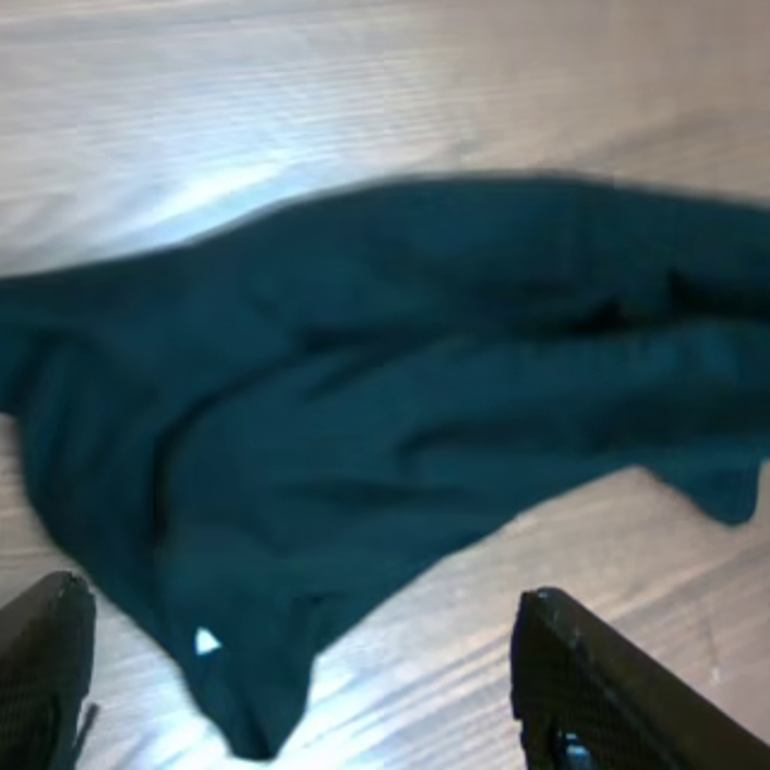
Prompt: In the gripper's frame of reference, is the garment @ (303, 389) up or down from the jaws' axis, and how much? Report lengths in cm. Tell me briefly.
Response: It's 13 cm down in the gripper's frame.

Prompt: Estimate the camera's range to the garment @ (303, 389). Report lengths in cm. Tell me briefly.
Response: The depth of the garment @ (303, 389) is 41 cm.

